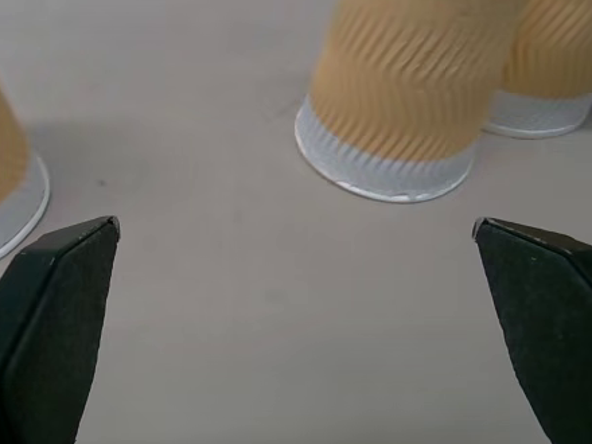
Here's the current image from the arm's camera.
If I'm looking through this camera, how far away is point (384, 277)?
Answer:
19.2 centimetres from the camera.
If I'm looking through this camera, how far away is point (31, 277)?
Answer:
6.8 centimetres from the camera.
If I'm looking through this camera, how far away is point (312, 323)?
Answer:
17.7 centimetres from the camera.
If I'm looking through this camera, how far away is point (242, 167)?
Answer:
21.8 centimetres from the camera.
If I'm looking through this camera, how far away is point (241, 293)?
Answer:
18.1 centimetres from the camera.
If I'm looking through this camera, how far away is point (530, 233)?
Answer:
9.1 centimetres from the camera.
